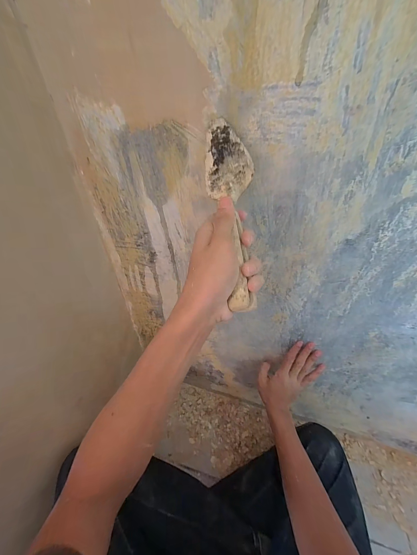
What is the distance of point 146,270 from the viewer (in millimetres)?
517

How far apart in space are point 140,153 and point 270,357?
49.2cm

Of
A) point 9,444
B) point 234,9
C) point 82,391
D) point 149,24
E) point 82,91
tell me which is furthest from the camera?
point 82,391

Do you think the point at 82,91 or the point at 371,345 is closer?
the point at 82,91

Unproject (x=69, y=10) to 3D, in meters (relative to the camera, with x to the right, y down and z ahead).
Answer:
(-0.168, -0.324, 0.282)

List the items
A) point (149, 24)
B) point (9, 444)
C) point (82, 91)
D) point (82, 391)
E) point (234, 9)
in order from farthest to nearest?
point (82, 391)
point (9, 444)
point (82, 91)
point (149, 24)
point (234, 9)

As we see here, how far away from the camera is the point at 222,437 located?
25.53 inches

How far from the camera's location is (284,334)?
491mm

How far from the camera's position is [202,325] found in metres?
0.225

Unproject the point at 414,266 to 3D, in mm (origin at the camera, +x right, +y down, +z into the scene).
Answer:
(288, -16, 326)

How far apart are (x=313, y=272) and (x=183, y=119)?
11.75 inches

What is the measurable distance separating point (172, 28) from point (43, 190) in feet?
0.966

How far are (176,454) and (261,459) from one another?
246 mm

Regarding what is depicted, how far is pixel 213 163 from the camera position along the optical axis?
1.010 feet

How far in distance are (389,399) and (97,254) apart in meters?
0.699

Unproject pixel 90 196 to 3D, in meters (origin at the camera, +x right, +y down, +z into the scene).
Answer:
(-0.221, -0.154, 0.438)

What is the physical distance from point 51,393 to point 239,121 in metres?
0.556

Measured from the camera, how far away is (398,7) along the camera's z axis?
20.5cm

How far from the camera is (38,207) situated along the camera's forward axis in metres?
0.382

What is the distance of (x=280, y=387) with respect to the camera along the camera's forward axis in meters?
0.487

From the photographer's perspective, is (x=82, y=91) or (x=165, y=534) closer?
(x=82, y=91)

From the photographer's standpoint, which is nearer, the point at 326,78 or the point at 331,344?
the point at 326,78

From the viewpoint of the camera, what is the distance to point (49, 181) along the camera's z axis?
0.387 meters
